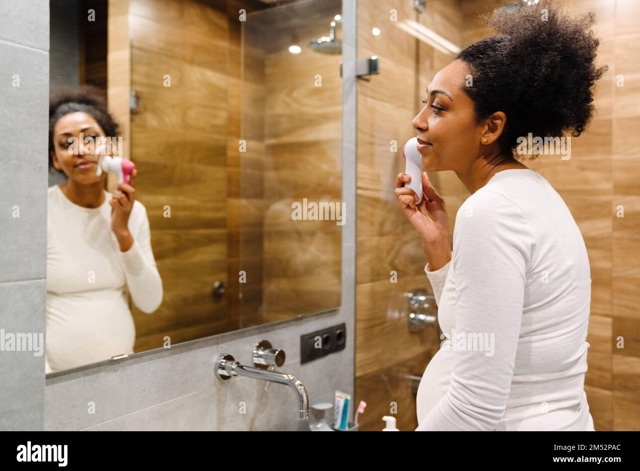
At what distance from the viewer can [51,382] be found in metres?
0.89

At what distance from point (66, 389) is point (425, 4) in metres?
1.38

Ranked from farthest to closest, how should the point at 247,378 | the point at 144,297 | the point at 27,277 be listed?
the point at 247,378, the point at 144,297, the point at 27,277

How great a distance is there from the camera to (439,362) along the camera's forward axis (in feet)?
2.89

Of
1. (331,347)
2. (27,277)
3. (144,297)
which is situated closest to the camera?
(27,277)

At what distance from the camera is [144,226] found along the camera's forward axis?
1.08 meters

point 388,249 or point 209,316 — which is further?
point 388,249

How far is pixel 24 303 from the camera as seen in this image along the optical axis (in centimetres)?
82

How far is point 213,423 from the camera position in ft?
3.90

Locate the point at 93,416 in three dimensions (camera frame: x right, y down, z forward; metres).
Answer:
(-0.40, 0.32, 0.95)

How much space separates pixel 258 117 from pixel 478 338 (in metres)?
0.87

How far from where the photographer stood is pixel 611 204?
4.56ft

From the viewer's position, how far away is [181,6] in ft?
3.73

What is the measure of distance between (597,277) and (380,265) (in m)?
0.59

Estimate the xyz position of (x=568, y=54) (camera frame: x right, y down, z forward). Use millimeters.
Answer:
(386, -281, 841)

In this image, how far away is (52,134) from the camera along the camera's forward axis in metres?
0.90

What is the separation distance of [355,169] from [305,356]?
57 centimetres

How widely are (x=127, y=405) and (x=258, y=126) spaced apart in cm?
73

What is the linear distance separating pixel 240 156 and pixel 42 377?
0.68m

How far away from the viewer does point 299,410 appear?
1.15 metres

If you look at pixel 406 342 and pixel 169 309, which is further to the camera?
pixel 406 342

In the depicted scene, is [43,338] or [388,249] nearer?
[43,338]

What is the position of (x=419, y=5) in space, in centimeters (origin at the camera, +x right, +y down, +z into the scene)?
(29, -68, 160)
